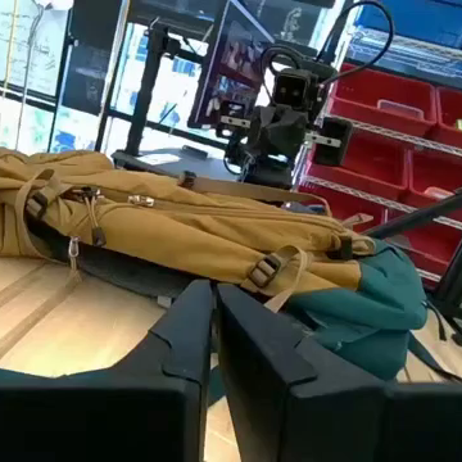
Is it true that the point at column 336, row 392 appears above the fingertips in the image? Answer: no
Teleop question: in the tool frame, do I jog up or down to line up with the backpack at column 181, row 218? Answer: down
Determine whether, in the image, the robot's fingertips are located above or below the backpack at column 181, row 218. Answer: below
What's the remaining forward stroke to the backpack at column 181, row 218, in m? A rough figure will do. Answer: roughly 0.32 m
